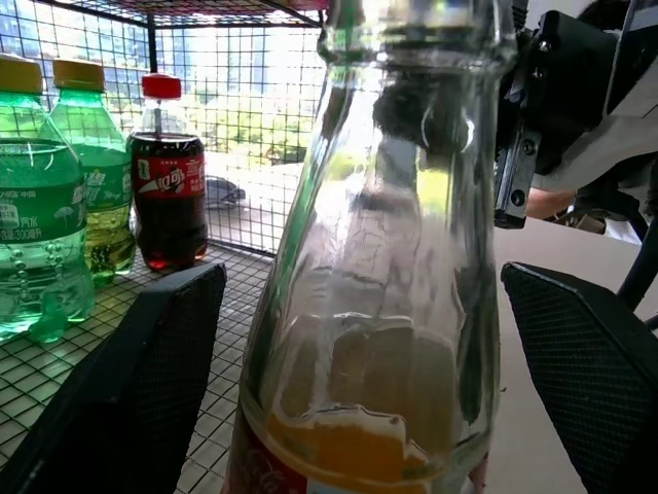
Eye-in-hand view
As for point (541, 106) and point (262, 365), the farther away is point (541, 106).
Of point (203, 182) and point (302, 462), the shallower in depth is point (302, 462).
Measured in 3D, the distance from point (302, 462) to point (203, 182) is 307 mm.
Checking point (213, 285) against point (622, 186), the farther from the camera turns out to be point (622, 186).
